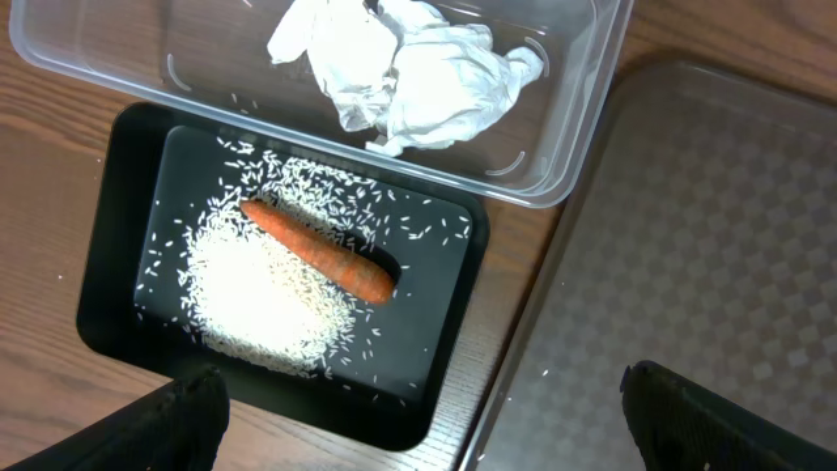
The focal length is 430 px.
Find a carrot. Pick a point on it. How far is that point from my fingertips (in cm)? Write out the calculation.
Where the fingertips would meet: at (417, 386), depth ≈ 9.5 cm
Carrot: at (347, 268), depth ≈ 30.1 cm
Ahead = object depth - fingertip depth = 30.1 - 9.5 = 20.6 cm
Right of the fingertips ≈ -5.2 cm
Down from the fingertips ≈ -1.1 cm
Total distance = √(ahead² + right² + down²) = √(20.6² + (-5.2)² + (-1.1)²) = 21.3 cm
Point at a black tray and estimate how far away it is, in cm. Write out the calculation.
Location: (166, 156)
Opposite edges: (94, 226), (457, 330)
Span in the image = √((457 - 94)² + (330 - 226)²) = 378 px
Actual span ≈ 27.9 cm
Distance from the camera = focal length × actual span / span in the image = 430 × 27.9 / 378 = 31.7 cm
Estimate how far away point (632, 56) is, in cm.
29.7
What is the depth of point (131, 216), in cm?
32.8
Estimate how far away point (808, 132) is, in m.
0.288
